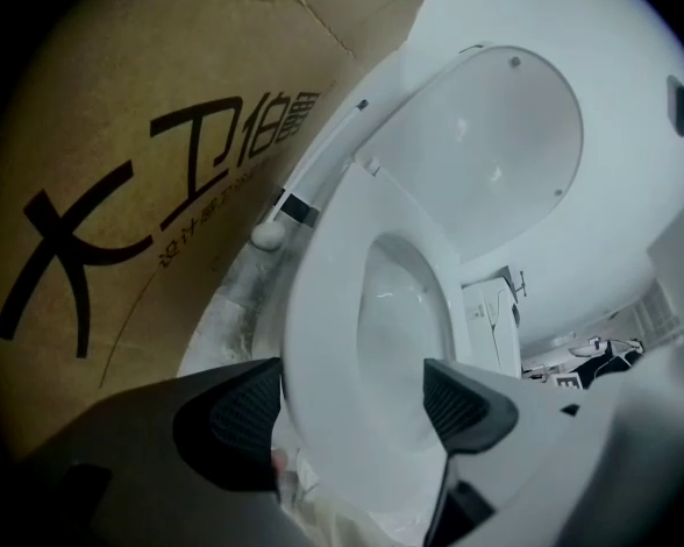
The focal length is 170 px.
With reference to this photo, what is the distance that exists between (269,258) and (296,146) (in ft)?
1.139

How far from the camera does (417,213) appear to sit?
0.921ft

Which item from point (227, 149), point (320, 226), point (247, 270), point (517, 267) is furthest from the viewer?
point (517, 267)

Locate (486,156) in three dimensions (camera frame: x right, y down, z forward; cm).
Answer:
(22.9, -19.2, 20.0)

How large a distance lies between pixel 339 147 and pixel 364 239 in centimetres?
40.2

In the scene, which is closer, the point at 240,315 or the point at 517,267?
the point at 240,315

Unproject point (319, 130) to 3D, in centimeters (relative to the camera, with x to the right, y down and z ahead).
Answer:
(-6.2, -36.6, 38.0)

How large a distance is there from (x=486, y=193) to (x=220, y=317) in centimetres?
63.8

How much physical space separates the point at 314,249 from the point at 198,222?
0.111 metres

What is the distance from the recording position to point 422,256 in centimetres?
28.9

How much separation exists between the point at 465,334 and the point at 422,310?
0.102 m

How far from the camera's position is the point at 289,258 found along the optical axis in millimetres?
584

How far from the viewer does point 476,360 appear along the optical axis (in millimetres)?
542

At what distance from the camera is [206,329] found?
0.359m

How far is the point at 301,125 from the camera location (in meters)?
0.224

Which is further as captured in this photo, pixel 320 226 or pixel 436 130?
pixel 436 130

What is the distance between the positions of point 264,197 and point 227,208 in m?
0.195

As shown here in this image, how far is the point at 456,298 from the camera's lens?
312mm

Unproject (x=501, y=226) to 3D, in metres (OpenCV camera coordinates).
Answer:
(0.333, -0.102, 0.280)

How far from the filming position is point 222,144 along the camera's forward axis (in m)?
0.096

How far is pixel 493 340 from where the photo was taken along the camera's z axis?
20.47 inches

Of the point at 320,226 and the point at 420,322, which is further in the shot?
the point at 420,322

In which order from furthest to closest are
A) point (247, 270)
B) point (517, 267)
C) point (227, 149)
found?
point (517, 267), point (247, 270), point (227, 149)
